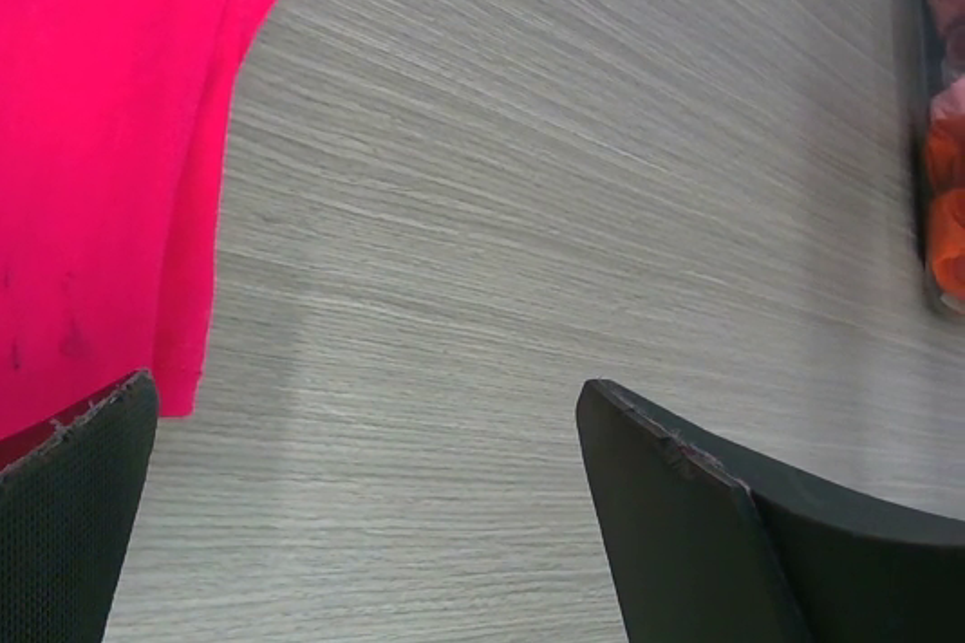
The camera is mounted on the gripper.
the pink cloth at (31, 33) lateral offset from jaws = 9.4 centimetres to the left
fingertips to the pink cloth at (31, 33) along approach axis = 10.0 centimetres
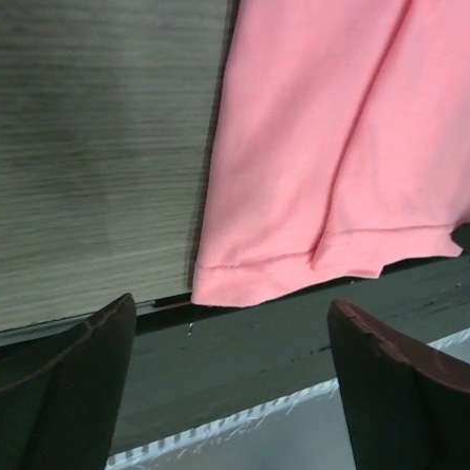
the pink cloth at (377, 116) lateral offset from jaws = 6.3 centimetres to the right
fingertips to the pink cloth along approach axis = 8.1 centimetres
